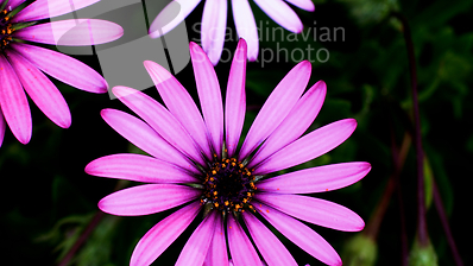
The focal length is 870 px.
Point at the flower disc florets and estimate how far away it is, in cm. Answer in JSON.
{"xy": [228, 185], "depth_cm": 19.4}
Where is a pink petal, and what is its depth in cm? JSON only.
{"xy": [235, 99], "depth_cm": 18.2}
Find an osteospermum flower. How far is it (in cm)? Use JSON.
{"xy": [228, 178], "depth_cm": 19.5}
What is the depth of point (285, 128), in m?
0.186
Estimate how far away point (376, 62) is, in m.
0.228
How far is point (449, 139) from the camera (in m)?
0.251
